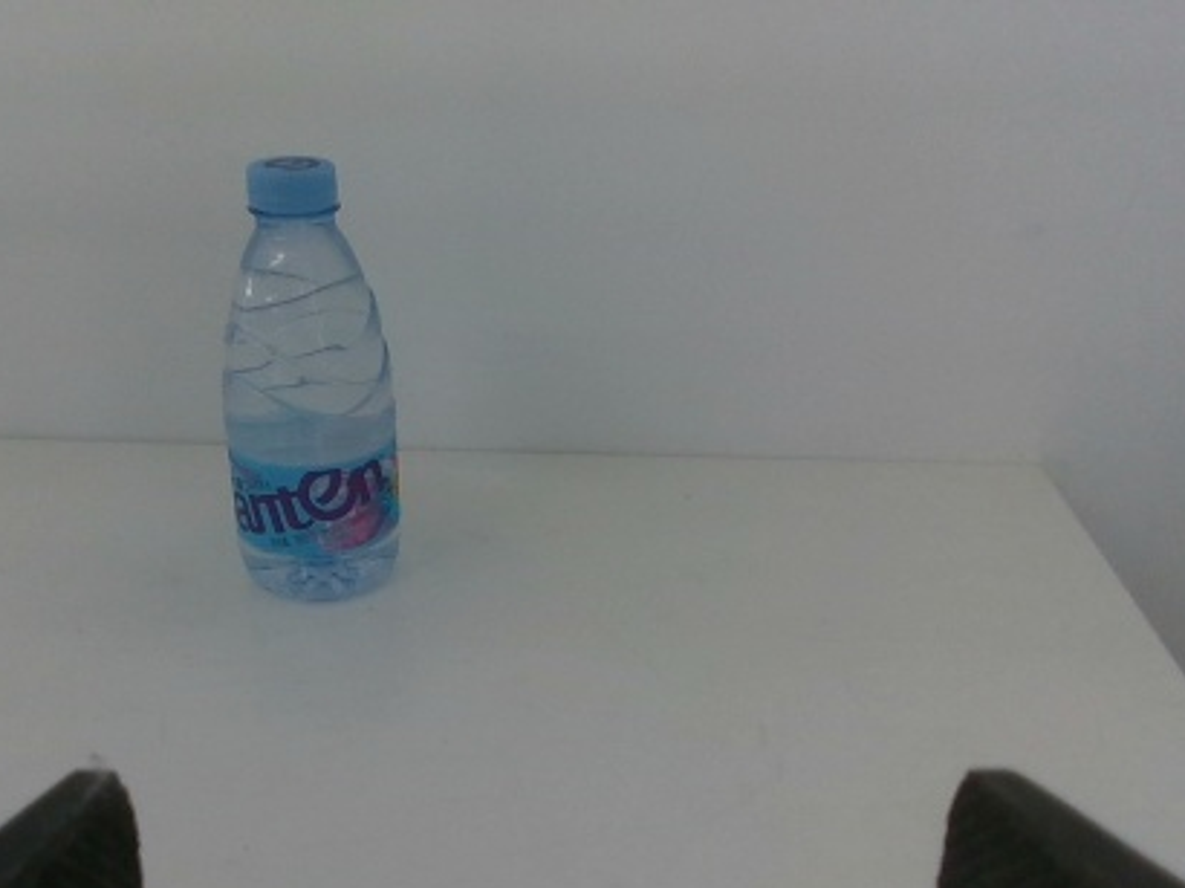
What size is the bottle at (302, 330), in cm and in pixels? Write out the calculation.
Actual size ≈ 16.8 cm
Endpoints: (286, 156), (327, 600)
Apparent size = √((327 - 286)² + (600 - 156)²) = 446 px
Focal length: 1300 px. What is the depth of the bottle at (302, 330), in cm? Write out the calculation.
Distance = focal length · actual size / apparent size = 1300 · 16.8 / 446 = 49.0 cm
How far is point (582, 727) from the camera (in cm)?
44.2
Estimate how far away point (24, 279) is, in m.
0.631
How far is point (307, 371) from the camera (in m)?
0.478
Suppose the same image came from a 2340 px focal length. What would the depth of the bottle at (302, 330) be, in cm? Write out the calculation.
Distance = focal length · actual size / apparent size = 2340 · 16.8 / 446 = 88.1 cm
